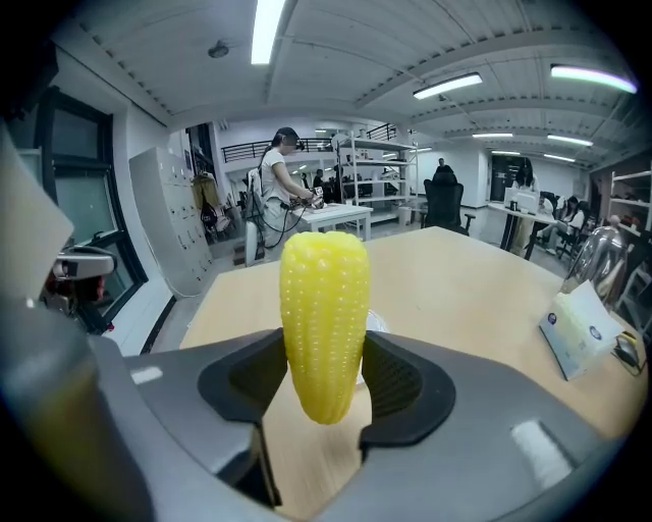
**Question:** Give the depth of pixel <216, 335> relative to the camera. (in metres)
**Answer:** 0.249 metres

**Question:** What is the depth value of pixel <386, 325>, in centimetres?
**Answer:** 24.4 centimetres

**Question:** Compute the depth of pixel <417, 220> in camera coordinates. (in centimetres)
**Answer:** 340.6 centimetres

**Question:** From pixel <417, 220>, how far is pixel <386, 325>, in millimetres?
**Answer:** 3905 millimetres

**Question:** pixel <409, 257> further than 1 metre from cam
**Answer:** no

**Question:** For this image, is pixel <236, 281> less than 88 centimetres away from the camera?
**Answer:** yes

